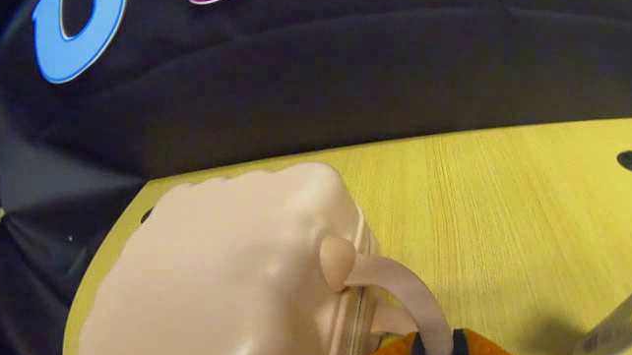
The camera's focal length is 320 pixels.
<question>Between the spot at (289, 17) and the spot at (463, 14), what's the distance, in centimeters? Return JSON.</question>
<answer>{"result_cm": 21.4}</answer>
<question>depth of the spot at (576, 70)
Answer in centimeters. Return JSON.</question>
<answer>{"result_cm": 31.3}</answer>
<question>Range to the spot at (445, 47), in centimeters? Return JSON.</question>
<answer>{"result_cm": 35.0}</answer>
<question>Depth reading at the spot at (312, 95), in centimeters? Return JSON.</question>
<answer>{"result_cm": 45.2}</answer>
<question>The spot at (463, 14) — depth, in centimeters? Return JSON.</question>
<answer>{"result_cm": 30.8}</answer>
